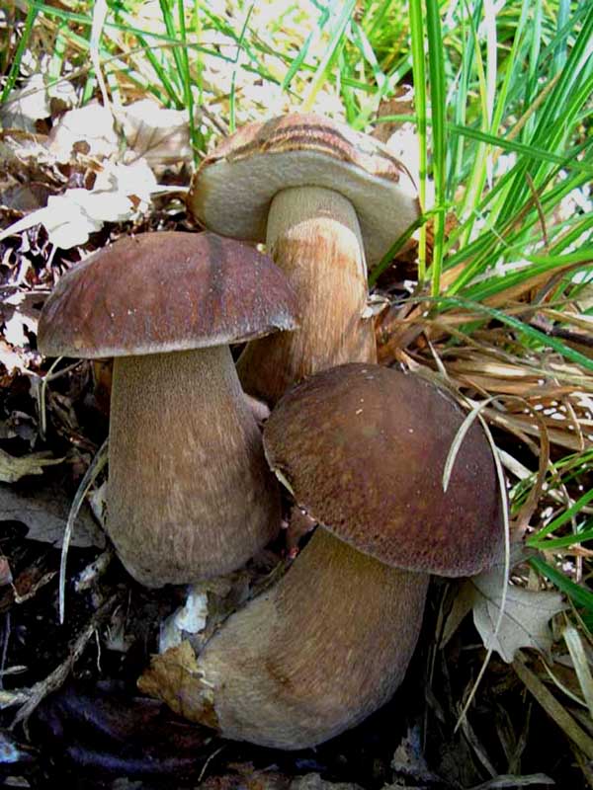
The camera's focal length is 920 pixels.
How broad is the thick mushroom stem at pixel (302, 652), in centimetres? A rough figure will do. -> Roughly 6cm
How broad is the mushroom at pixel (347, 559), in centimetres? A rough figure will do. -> Roughly 8cm
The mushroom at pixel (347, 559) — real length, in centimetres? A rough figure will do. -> Roughly 14cm
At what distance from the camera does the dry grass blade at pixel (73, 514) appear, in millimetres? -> Roughly 347mm
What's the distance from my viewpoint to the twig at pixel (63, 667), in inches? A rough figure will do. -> Roughly 13in
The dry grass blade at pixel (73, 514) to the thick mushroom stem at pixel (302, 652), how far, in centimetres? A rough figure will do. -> Roughly 10cm
